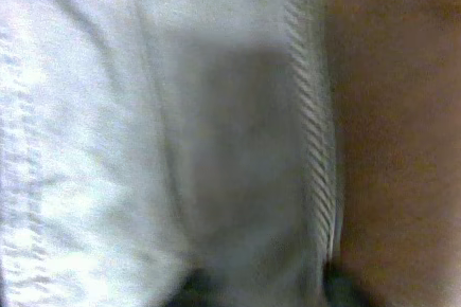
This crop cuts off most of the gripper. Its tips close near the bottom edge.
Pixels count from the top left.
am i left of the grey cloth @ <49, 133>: No
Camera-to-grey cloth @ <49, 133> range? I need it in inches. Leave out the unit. 5.0
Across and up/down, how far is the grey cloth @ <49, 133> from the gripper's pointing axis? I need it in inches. 3.1 left, then 1.2 up
